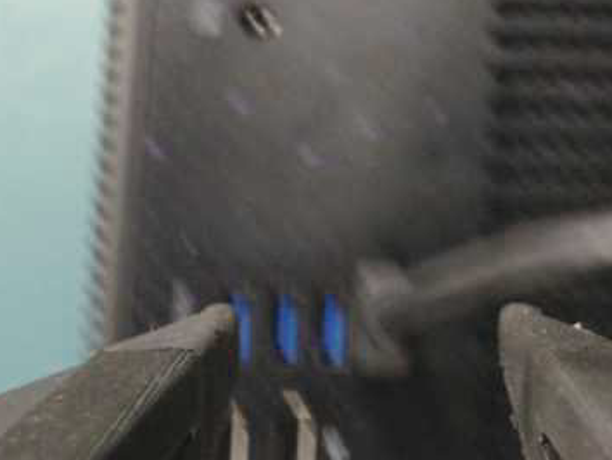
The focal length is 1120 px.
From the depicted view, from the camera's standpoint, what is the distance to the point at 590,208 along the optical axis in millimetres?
202

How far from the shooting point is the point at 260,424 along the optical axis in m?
0.197

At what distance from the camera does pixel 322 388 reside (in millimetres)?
197

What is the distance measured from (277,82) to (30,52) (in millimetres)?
205

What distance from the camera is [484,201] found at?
0.201 m

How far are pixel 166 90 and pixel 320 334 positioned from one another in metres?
0.051

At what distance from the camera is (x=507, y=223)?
7.92 inches

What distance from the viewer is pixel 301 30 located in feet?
0.677

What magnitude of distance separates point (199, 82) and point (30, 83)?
19.7 cm

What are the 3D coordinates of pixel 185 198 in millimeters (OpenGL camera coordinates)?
(-21, 6, -202)

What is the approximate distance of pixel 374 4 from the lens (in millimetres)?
207

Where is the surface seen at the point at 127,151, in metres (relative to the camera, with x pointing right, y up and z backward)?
(-0.032, 0.014, -0.204)

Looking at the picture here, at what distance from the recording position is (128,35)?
0.208 meters

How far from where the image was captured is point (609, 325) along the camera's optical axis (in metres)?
0.198

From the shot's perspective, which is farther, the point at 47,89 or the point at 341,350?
the point at 47,89

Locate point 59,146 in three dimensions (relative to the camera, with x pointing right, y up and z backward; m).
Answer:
(-0.082, 0.028, -0.384)

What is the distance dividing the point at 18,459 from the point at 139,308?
0.108m

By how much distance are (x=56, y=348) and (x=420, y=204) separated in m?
0.206

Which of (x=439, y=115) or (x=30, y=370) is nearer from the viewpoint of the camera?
(x=439, y=115)

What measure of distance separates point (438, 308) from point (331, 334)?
20 mm

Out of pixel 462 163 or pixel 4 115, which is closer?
pixel 462 163
